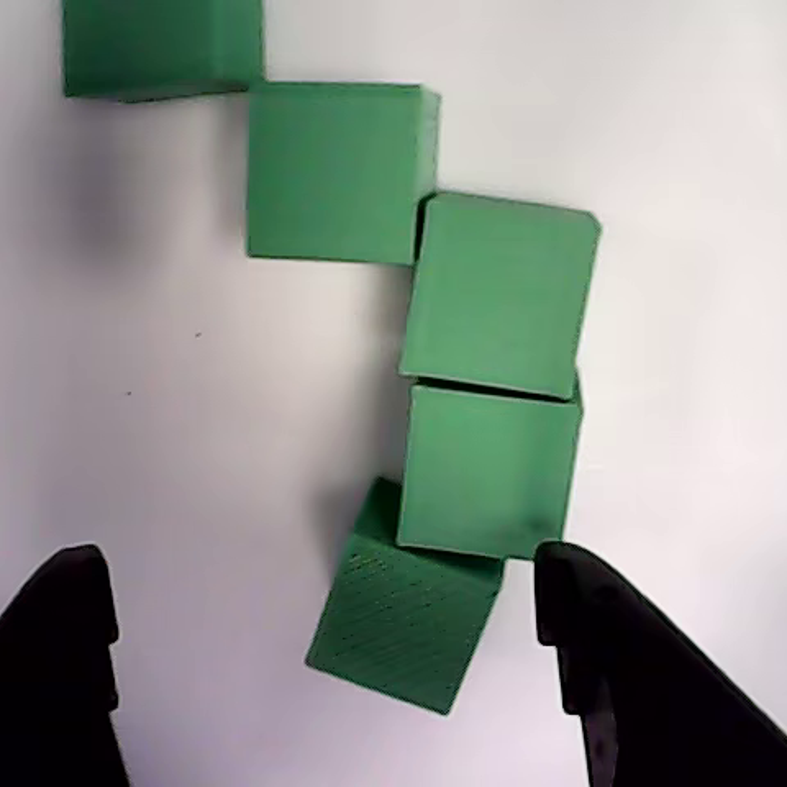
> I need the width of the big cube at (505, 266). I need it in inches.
It's about 0.8 inches across.
